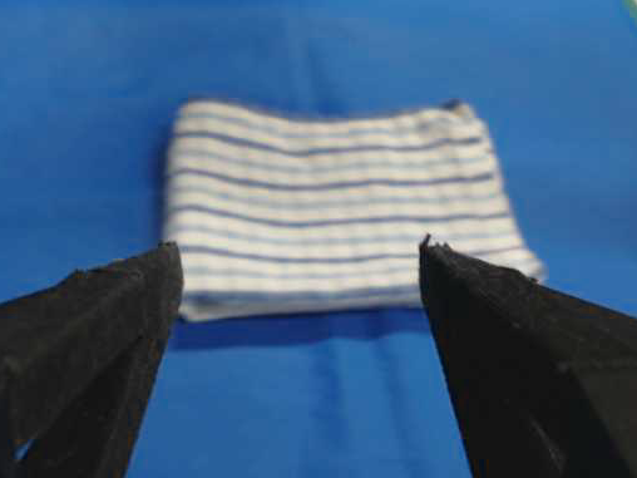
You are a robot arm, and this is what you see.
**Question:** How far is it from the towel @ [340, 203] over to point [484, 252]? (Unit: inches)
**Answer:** My estimate is 3.1 inches.

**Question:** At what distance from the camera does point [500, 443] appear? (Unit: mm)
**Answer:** I'd say 129 millimeters.

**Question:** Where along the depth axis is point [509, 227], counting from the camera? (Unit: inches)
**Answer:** Roughly 16.3 inches.

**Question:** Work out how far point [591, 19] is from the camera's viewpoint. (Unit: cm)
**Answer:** Roughly 56.7 centimeters from the viewpoint.

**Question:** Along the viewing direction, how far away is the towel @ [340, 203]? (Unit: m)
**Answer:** It's about 0.423 meters away.

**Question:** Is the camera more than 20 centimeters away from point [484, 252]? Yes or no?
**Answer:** yes

